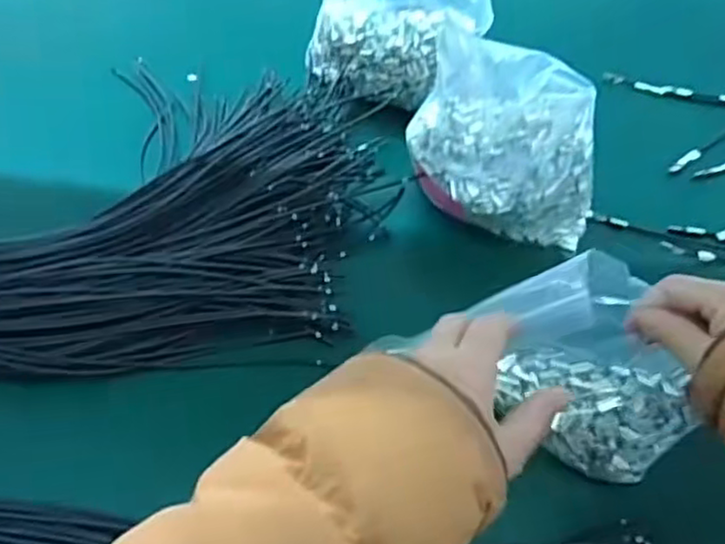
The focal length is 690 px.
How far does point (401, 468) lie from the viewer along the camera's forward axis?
12.04 inches

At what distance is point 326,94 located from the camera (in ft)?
2.647

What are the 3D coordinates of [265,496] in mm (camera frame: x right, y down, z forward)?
(-42, 97, 295)

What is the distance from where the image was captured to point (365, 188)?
2.390 feet

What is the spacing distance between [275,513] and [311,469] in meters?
0.031

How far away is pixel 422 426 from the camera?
0.313 metres

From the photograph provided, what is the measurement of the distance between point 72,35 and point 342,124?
471mm

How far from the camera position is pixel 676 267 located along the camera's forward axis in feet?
2.215

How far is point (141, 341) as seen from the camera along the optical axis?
57.9 cm

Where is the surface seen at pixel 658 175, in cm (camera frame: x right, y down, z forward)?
(31.4, -10.2, 77.3)

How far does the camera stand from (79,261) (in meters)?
0.587

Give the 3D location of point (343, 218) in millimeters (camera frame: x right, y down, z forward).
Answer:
(-20, -54, 702)

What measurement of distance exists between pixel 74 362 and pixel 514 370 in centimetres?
35.6

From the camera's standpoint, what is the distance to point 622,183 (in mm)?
772

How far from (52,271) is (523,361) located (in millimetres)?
393

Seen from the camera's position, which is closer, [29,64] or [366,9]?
[366,9]

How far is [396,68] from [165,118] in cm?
27.6

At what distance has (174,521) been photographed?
0.986ft

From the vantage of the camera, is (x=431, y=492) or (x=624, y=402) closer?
(x=431, y=492)

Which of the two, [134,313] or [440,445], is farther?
[134,313]

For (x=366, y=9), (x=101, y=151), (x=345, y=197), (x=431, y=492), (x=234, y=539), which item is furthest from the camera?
(x=101, y=151)

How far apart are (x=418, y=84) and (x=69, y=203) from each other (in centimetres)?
47.0

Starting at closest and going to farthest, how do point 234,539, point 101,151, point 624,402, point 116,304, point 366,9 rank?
point 234,539 < point 624,402 < point 116,304 < point 366,9 < point 101,151
